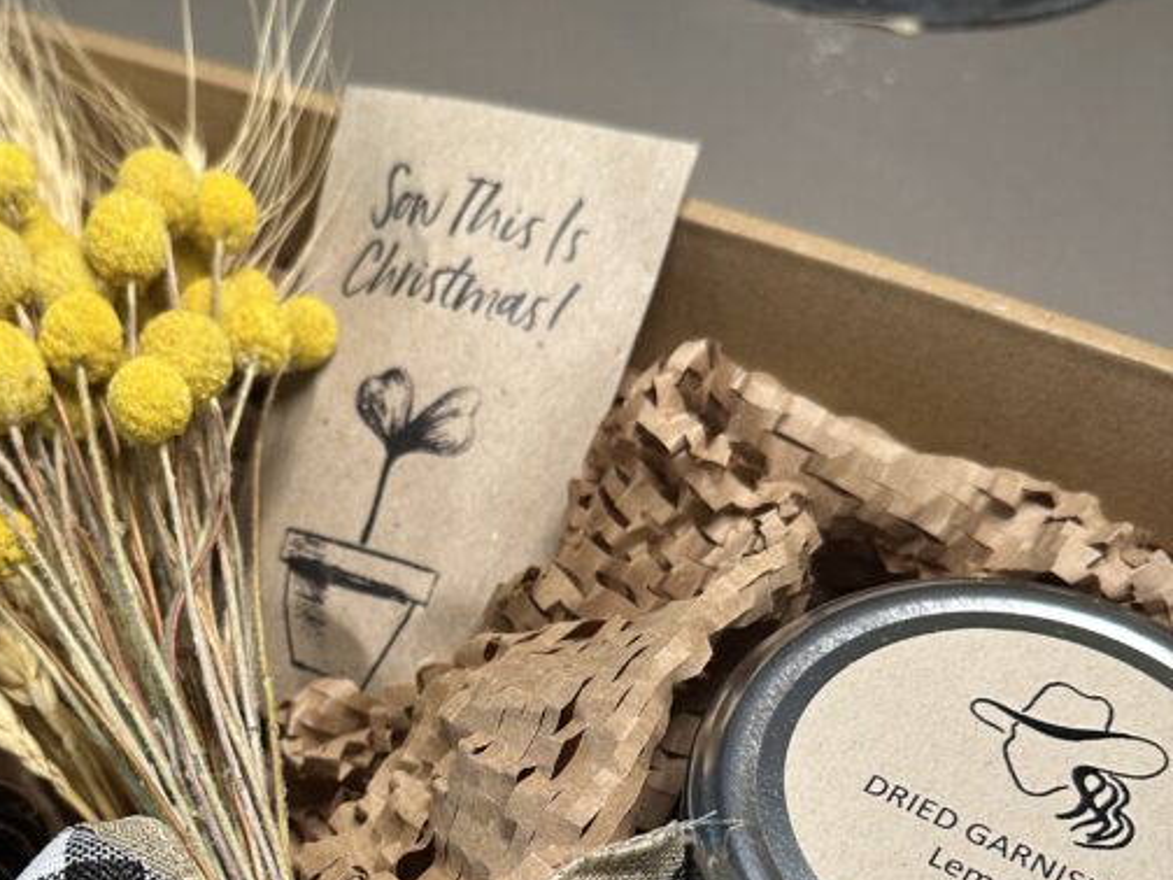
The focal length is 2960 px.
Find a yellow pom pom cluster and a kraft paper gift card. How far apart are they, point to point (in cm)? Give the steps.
Yellow pom pom cluster: pixel (43, 327), depth: about 49.7 cm
Kraft paper gift card: pixel (450, 366), depth: about 54.6 cm
Offset across the image: about 7.0 cm
Depth offset = 54.6 - 49.7 = 4.9 cm
Distance = sqrt(offset across the image^2 + depth offset^2) = sqrt(7.0^2 + 4.9^2) = 8.5 cm
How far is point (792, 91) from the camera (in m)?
0.705
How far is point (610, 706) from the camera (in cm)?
45.8
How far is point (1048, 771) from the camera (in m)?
0.449
